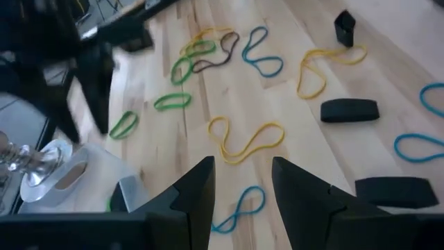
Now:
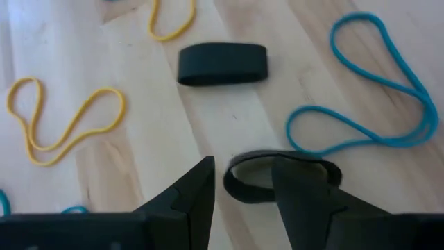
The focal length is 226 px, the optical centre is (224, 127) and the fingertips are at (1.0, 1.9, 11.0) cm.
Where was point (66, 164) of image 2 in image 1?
[246, 163]
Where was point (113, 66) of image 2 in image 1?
[274, 111]
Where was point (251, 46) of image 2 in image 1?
[367, 101]
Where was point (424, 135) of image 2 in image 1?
out of view
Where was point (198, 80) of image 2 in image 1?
[334, 119]
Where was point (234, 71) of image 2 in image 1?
[359, 113]
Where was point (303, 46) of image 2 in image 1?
[401, 101]
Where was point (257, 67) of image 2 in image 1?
[372, 112]
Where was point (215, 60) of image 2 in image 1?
[346, 108]
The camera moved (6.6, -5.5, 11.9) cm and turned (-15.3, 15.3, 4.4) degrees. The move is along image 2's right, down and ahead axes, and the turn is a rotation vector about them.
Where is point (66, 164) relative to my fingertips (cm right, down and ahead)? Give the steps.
Match in image 1: (246, 163)
Lens distortion: small
Corrected for the turn = (246, 163) rotated by (15.3, -15.3, -4.4) degrees = (185, 103)
Disparity in x = 185 − 66 = 119 px
Pixels from centre = 185 − 224 = -39 px
Depth = (focal length × move right − pixels from centre × move ahead) ÷ disparity = (226 × 6.6 − (-39) × 11.9) ÷ 119 = (1491.6 − (-464.1)) ÷ 119 = 1955.7 ÷ 119 = 16.4 cm
Right of the camera = (x − centre x) × depth ÷ focal length = (66 − 224) × 16.4 ÷ 226 = -11.5 cm
Down from the camera = (y − centre y) × depth ÷ focal length = (164 − 127) × 16.4 ÷ 226 = 2.7 cm
From the fingertips = (right, down, depth) − fingertips = (-11.5, 2.7, 16.4) − (1.0, 1.9, 11.0) = (-12.5, 0.8, 5.4) cm
Between the fingers? no
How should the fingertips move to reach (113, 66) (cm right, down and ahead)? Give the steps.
Match in image 1: (274, 111)
Lens distortion: small
Corrected for the turn = (274, 111) rotated by (15.3, -15.3, -4.4) degrees = (210, 47)
Disparity in x = 210 − 113 = 97 px
Pixels from centre = 210 − 224 = -14 px
Depth = (focal length × move right − pixels from centre × move ahead) ÷ disparity = (226 × 6.6 − (-14) × 11.9) ÷ 97 = (1491.6 − (-166.6)) ÷ 97 = 1658.2 ÷ 97 = 17.1 cm
Right of the camera = (x − centre x) × depth ÷ focal length = (113 − 224) × 17.1 ÷ 226 = -8.4 cm
Down from the camera = (y − centre y) × depth ÷ focal length = (66 − 127) × 17.1 ÷ 226 = -4.6 cm
From the fingertips = (right, down, depth) − fingertips = (-8.4, -4.6, 17.1) − (1.0, 1.9, 11.0) = (-9.4, -6.5, 6.1) cm
Between the fingers? no
